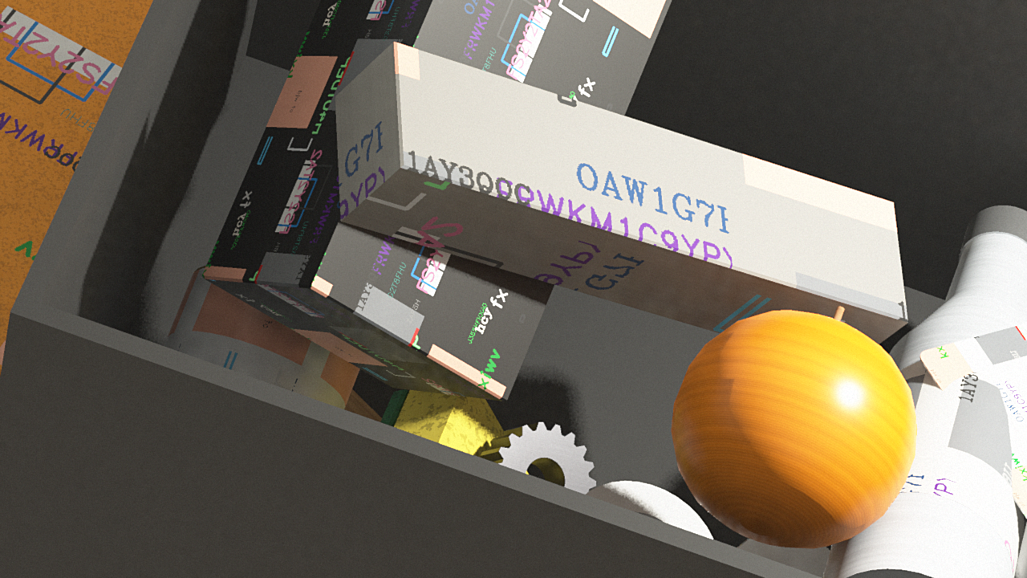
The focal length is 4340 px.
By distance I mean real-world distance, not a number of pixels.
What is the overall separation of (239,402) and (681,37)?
1.075ft

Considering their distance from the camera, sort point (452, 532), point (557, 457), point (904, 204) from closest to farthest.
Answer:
point (452, 532) < point (557, 457) < point (904, 204)

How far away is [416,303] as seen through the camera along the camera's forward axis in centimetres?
139.8

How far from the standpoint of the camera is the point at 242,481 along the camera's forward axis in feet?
4.403

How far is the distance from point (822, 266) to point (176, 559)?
0.776 feet

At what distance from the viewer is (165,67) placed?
4.656 feet

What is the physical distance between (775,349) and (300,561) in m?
0.164

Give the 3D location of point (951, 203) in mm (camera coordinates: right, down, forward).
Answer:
(162, -32, 1604)

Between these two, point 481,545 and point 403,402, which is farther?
point 403,402

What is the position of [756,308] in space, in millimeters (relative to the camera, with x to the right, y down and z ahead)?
(80, 7, 1439)

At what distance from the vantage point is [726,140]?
5.294 ft

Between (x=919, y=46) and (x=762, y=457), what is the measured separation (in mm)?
242

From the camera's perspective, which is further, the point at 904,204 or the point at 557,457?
the point at 904,204

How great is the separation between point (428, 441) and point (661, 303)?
152mm

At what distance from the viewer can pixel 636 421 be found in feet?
5.222

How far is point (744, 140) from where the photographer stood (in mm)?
1610

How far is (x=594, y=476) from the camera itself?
1.574 m

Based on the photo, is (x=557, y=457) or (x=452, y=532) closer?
(x=452, y=532)

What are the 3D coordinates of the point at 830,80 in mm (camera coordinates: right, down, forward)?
(115, -75, 1571)

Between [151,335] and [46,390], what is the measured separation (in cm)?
24.1

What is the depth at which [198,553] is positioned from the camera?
138.1 centimetres

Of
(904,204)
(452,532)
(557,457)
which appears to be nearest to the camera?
(452,532)

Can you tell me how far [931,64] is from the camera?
1549mm
